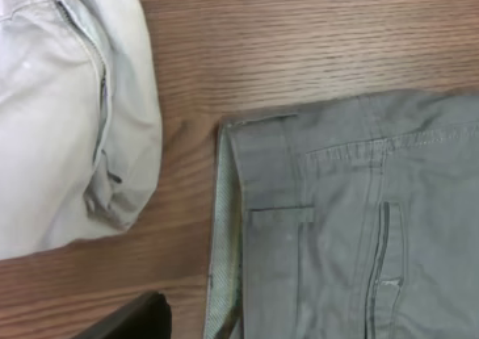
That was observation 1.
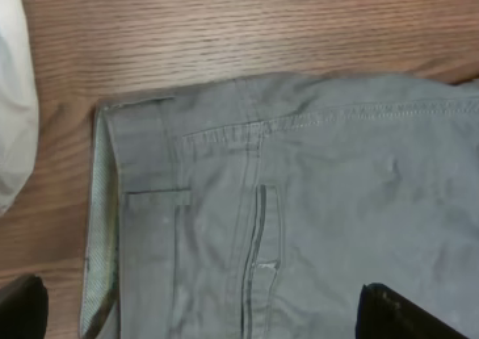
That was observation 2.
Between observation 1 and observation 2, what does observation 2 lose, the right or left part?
left
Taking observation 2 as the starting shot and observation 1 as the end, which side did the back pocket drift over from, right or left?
left
